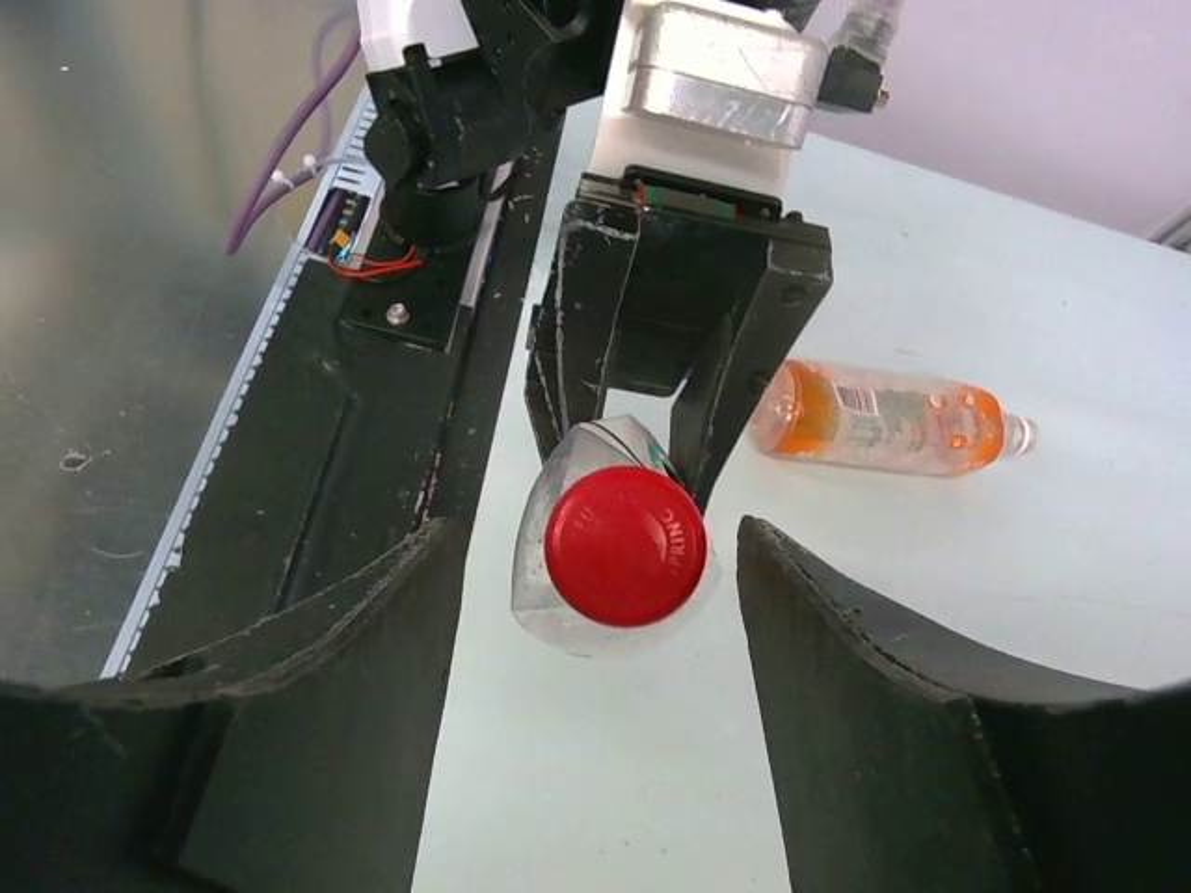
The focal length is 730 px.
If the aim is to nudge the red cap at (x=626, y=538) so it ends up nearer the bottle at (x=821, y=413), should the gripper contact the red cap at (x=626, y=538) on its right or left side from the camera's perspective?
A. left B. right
A. left
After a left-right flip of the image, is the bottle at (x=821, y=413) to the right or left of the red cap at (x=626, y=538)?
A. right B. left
B. left
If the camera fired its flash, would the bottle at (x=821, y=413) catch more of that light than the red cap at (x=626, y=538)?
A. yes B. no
B. no
